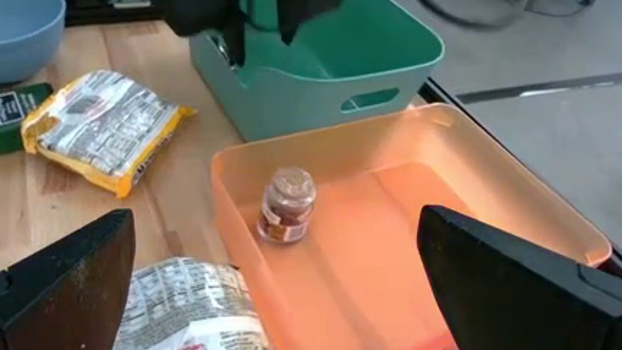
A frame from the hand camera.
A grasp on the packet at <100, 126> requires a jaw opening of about eleven centimetres.
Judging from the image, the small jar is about six centimetres long.
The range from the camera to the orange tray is thirty-five centimetres.
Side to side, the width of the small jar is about four centimetres.
